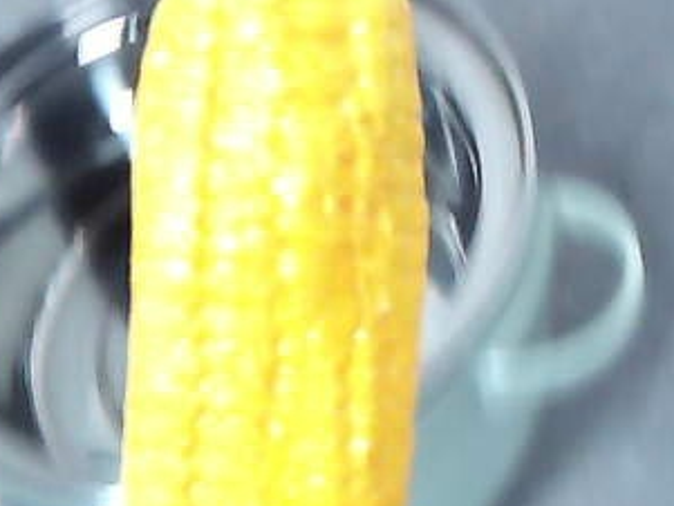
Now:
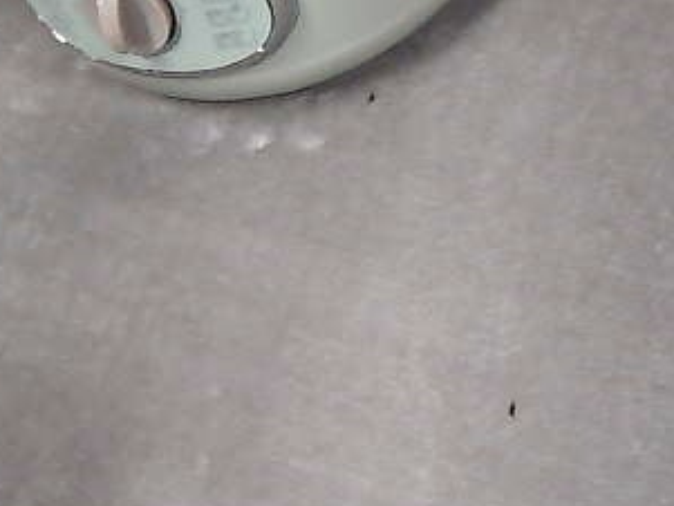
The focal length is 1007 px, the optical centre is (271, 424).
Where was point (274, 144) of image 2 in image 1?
out of view
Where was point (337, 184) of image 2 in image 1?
out of view
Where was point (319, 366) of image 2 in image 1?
out of view
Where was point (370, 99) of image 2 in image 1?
out of view
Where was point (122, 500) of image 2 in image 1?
out of view
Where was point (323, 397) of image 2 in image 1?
out of view
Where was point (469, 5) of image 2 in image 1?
out of view
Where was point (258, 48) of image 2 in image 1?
out of view
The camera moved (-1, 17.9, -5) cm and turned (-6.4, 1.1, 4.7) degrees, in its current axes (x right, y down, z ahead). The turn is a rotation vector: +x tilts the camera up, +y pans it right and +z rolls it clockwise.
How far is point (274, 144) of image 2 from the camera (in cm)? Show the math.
Match in image 1: out of view, so can't triangulate
Depth ≈ 45.8 cm
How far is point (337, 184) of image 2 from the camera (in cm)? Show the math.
Match in image 1: out of view, so can't triangulate
Depth ≈ 44.2 cm
